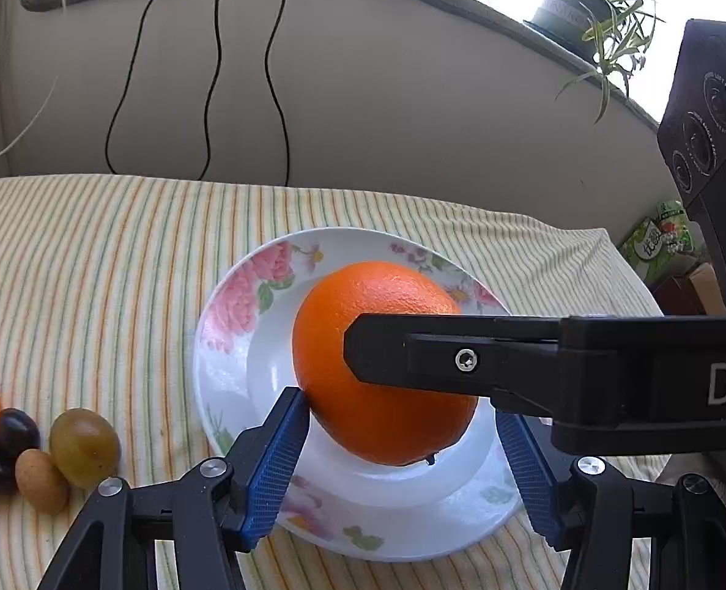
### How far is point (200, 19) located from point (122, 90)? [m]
~0.11 metres

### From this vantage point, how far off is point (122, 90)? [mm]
Depth: 299 millimetres.

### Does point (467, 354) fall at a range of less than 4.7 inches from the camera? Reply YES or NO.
YES

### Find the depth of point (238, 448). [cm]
About 9 centimetres.

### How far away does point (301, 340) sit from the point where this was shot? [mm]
121 millimetres.

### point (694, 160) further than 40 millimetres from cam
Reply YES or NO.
YES

